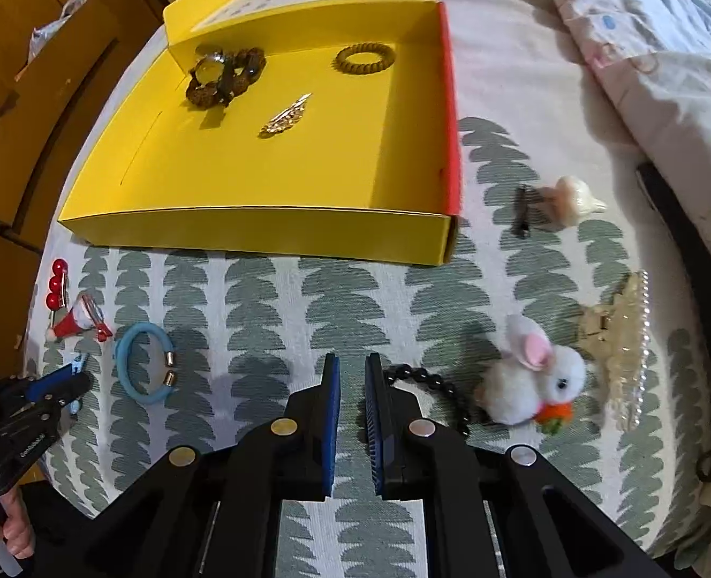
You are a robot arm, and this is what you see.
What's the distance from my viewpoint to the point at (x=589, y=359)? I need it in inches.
6.5 inches
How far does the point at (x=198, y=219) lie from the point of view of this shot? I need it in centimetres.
17.7 centimetres
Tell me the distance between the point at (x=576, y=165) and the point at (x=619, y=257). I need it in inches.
3.1 inches
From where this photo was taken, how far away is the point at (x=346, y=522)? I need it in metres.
0.171 metres
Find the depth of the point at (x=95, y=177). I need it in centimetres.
23.9 centimetres
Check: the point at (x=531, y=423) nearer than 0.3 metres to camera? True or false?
true
